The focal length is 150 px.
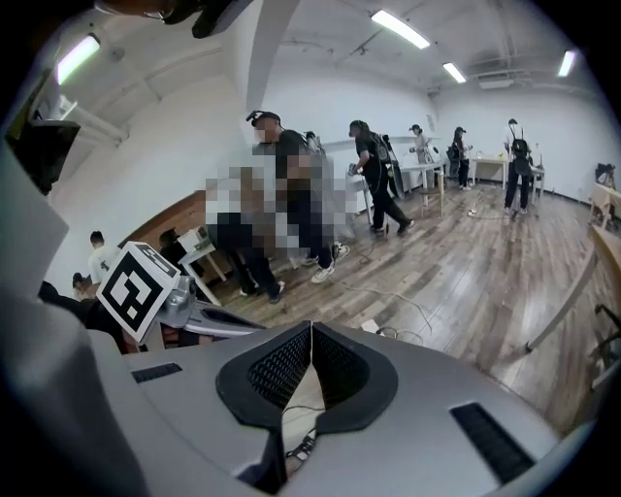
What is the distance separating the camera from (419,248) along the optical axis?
144.5cm

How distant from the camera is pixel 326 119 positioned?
1.911 meters

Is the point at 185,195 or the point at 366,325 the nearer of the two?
the point at 366,325

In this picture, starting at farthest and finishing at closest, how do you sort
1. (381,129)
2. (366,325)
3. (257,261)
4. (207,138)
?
(381,129) → (207,138) → (257,261) → (366,325)

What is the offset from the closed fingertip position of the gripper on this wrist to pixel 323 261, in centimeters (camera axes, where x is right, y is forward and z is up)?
(11.6, 136.1, -7.0)

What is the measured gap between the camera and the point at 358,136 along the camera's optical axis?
4.783ft

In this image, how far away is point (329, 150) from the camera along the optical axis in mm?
2202

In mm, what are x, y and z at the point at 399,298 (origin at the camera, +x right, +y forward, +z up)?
(679, 1019, -385)

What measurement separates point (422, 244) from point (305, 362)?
1.918m

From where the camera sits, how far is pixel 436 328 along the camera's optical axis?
2.291ft

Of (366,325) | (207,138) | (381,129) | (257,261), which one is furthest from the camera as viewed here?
(381,129)

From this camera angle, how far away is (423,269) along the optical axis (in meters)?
1.169

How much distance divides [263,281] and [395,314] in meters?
1.121

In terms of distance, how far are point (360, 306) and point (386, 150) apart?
173.4 cm

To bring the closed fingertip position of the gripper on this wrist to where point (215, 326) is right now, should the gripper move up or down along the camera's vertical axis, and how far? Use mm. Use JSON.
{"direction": "down", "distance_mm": 31}

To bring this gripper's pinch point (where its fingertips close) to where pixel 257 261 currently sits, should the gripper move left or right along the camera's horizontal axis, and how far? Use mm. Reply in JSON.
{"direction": "left", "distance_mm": 465}

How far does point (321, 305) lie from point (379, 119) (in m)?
3.591

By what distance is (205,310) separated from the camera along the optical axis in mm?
153

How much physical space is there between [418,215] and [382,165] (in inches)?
48.98

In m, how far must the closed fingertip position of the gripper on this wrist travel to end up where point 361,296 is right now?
1.197

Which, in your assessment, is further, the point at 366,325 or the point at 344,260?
the point at 344,260

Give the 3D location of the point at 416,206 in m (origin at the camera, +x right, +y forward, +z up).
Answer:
(2.091, 2.515, 0.872)

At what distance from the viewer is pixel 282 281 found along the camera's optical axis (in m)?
1.704

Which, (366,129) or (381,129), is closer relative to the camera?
(366,129)

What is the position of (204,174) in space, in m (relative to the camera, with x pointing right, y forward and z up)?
(-1.438, 1.544, 0.998)

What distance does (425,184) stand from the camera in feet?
7.309

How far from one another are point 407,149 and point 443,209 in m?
2.002
